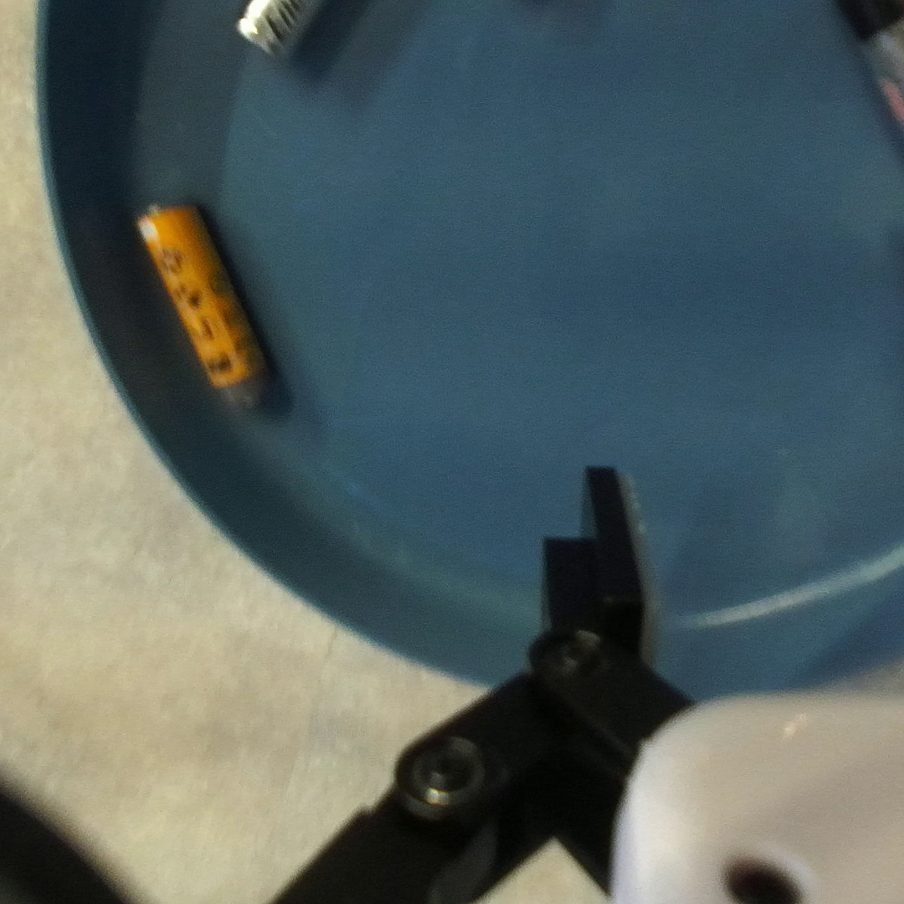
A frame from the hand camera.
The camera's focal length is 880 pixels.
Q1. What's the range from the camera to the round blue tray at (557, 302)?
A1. I'd say 21.3 cm.

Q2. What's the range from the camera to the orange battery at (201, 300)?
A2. I'd say 20.8 cm.

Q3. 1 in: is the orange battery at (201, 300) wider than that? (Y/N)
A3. N.

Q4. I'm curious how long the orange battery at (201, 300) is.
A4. I make the orange battery at (201, 300) about 5.2 cm.

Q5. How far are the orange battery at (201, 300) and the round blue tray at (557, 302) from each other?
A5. They're about 8.4 cm apart.

